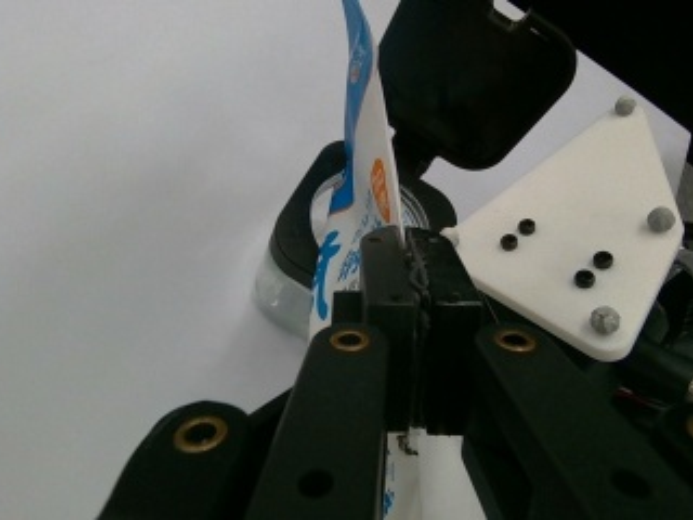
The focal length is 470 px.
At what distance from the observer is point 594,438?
0.054m

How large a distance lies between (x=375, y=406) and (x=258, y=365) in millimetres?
199

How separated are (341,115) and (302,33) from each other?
7.8 centimetres

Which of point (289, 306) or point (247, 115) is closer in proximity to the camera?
point (289, 306)

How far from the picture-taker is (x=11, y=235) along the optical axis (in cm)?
23.9

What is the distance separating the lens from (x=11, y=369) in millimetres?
217

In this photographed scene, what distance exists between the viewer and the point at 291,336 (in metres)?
0.261

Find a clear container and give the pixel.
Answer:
[286, 293]

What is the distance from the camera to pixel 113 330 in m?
0.236

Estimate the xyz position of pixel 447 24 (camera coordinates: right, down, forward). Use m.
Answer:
(0.039, -0.091, 0.181)

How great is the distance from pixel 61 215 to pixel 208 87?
12.4 centimetres

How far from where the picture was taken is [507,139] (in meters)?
0.205

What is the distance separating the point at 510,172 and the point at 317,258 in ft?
0.750

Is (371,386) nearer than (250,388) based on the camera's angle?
Yes

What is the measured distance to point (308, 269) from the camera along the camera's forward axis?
0.190 metres

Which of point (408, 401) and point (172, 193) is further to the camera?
point (172, 193)

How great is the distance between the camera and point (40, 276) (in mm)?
236

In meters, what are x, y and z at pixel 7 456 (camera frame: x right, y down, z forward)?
(-0.146, 0.085, 0.204)
